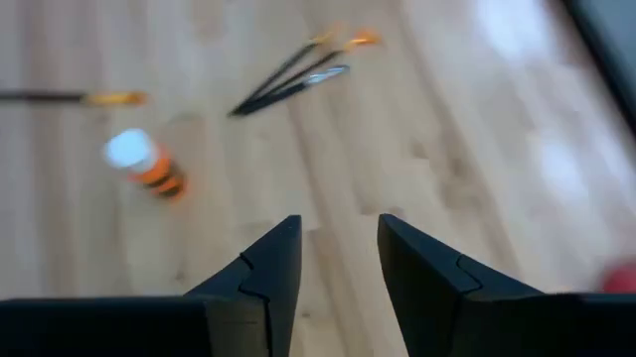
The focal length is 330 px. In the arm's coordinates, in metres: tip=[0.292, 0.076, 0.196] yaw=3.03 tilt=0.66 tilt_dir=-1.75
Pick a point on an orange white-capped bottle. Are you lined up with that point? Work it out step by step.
Orange white-capped bottle: at (133, 154)
Going straight down, the gripper lands at: (315, 260)
Error right in the picture ≈ -0.129 m
Error up in the picture ≈ 0.064 m
Picture right, in the arm's axes = (cos(yaw), sin(yaw)) = (cos(3.03), sin(3.03)) = (-0.994, 0.111)
Picture up, in the arm's axes = (-sin(yaw), cos(yaw)) = (-0.111, -0.994)
Move = error right × picture right + error up × picture up = -0.129 × (-0.994, 0.111) + 0.064 × (-0.111, -0.994) = (0.121, -0.078) m
Target = tip + move = (0.292, 0.076) + (0.121, -0.078) = (0.413, -0.002) m
Length of the move = √(0.121² + (-0.078)²) = 0.144 m
Lined up (within 0.02 m)? 0.144 ≥ 0.02, so no
